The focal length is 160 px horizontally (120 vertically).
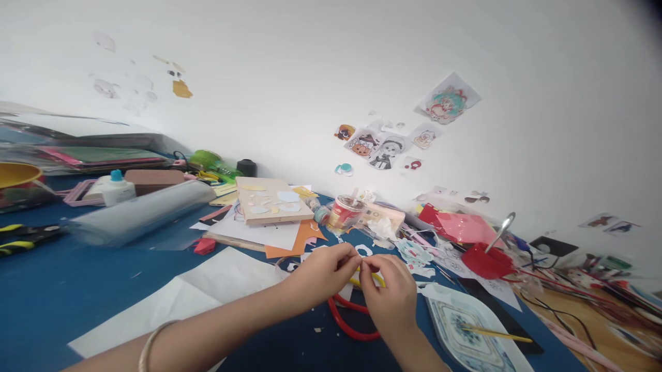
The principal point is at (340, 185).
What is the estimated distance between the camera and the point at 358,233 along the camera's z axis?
0.486 metres

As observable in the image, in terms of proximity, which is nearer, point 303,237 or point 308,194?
point 303,237

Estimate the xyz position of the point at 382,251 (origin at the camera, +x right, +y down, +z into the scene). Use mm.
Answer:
(113, 237, 444)

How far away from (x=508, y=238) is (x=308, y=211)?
2.620 ft

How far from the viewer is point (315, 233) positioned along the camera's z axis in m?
0.414

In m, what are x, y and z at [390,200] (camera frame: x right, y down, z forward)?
(0.206, 0.084, 0.681)

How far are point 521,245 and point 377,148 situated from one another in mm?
705

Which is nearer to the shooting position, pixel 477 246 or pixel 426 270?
pixel 426 270

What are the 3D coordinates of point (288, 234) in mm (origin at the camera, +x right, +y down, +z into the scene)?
(-113, 141, 355)

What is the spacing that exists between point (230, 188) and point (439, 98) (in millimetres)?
735

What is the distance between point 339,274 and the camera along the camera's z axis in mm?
198

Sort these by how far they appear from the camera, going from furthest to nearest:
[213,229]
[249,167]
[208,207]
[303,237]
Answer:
[249,167] → [208,207] → [303,237] → [213,229]

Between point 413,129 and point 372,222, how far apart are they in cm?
41.4

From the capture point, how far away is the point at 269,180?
1.623 feet

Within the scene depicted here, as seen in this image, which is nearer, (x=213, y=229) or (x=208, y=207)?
(x=213, y=229)

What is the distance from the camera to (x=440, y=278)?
0.418 metres

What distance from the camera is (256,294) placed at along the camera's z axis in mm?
181

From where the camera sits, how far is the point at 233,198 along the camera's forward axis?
0.447m

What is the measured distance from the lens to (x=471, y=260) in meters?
0.500

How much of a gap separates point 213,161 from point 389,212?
0.673 metres

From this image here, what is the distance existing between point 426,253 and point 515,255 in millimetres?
250

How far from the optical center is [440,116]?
1.658 ft

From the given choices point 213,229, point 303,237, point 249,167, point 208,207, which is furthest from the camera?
point 249,167
